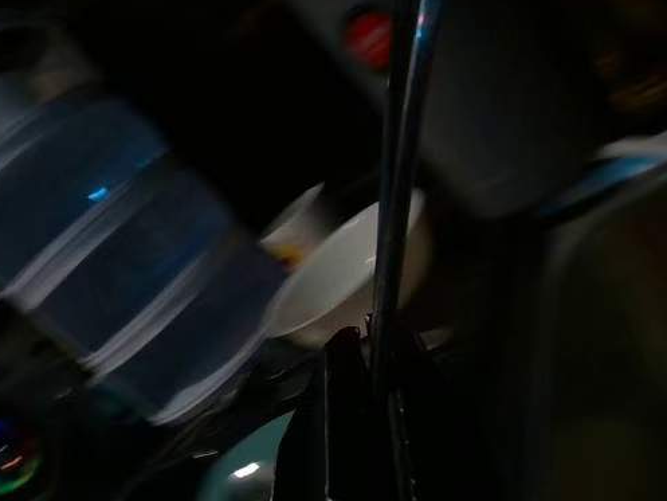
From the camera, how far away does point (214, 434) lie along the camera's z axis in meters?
0.476

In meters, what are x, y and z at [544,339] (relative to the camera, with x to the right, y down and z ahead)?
(0.124, 0.052, 0.319)

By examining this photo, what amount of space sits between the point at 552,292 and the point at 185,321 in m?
0.351

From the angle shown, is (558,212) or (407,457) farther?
(558,212)

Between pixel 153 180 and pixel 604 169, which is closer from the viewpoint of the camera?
pixel 604 169

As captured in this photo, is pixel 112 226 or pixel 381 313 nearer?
pixel 381 313

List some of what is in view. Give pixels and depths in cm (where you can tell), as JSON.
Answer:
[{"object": "white bowl", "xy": [346, 274]}, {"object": "utensil", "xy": [399, 159], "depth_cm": 7.1}]

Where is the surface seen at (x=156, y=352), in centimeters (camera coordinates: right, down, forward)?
(-18.4, 10.5, 55.2)

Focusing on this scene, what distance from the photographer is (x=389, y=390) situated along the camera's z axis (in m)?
0.083

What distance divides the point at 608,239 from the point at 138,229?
0.419m

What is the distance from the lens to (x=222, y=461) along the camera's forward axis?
38.7cm

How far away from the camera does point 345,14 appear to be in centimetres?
35.5

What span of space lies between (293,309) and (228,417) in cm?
11.7

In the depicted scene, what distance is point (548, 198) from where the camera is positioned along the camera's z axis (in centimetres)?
38.9

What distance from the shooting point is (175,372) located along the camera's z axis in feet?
1.847

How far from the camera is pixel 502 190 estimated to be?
1.286ft

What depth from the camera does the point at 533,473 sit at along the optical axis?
0.822ft

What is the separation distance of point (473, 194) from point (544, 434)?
7.66 inches
